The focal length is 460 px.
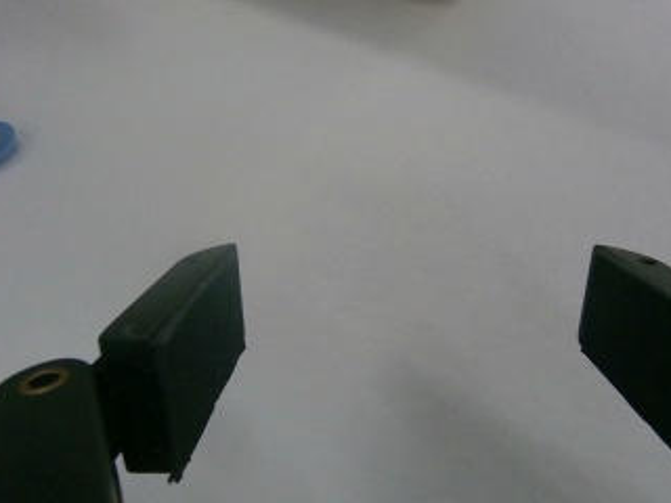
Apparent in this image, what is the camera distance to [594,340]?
0.089m

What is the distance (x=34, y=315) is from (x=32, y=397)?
0.408ft

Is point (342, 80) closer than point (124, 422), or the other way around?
point (124, 422)

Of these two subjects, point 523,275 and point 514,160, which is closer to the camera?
point 523,275

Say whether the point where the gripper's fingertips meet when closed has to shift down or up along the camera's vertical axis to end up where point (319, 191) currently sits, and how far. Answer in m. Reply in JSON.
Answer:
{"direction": "up", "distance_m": 0.032}

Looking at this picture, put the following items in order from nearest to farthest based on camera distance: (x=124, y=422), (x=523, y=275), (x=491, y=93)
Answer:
(x=124, y=422) → (x=523, y=275) → (x=491, y=93)

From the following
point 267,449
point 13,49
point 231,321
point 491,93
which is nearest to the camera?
point 231,321

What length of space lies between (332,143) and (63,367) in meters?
0.159

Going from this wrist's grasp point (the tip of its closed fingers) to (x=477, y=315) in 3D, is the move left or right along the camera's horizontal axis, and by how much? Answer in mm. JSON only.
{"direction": "right", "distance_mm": 33}

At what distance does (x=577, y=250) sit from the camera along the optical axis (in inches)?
6.63

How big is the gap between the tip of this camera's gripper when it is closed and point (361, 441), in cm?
5.7

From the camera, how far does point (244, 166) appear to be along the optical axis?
0.668 ft

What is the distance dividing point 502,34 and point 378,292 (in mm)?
182

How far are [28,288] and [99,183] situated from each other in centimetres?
5.2

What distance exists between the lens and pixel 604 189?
0.184m

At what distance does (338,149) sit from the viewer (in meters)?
0.206

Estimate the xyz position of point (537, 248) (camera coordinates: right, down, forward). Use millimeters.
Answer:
(78, -1, 170)

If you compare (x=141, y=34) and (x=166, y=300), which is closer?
(x=166, y=300)

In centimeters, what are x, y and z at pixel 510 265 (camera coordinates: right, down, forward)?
(6.6, 0.5, 16.7)

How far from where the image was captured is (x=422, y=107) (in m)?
0.219

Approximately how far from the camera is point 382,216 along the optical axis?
0.602 feet

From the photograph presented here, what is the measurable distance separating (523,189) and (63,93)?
23.0cm

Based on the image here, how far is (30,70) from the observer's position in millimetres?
253

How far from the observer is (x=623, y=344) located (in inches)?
3.16

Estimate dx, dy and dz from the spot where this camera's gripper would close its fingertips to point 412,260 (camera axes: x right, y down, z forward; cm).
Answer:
(1.2, -0.3, 5.9)

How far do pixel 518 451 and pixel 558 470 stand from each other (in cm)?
1.2

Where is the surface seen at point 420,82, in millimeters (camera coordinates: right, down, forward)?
(44, -86, 230)
